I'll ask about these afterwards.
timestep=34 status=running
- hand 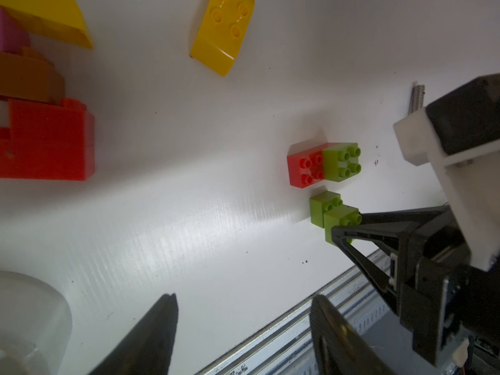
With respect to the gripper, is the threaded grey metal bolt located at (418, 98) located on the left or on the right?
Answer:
right
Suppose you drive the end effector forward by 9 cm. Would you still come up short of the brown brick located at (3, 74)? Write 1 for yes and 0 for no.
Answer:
0
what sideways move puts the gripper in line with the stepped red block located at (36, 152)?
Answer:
11.1 cm left
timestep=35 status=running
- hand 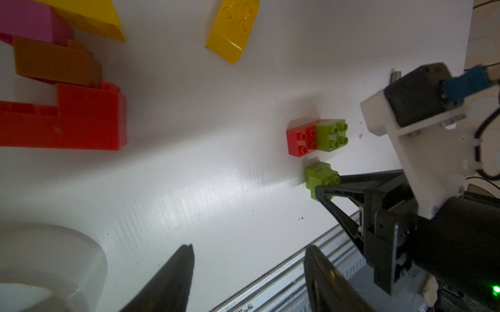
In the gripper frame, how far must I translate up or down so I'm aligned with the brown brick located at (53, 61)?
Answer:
8.8 cm up
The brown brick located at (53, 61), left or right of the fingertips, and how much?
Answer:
11.6 cm left
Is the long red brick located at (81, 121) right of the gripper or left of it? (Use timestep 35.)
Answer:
left
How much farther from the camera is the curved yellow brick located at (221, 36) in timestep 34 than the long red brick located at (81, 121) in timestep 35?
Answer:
4.3 cm
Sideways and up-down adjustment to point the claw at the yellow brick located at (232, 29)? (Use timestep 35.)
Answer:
1.5 cm left and 11.2 cm up
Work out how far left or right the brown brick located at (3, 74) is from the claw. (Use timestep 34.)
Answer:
11.8 cm left
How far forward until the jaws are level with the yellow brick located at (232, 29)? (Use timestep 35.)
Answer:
12.4 cm
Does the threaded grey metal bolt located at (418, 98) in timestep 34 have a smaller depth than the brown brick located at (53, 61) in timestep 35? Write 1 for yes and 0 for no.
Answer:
0
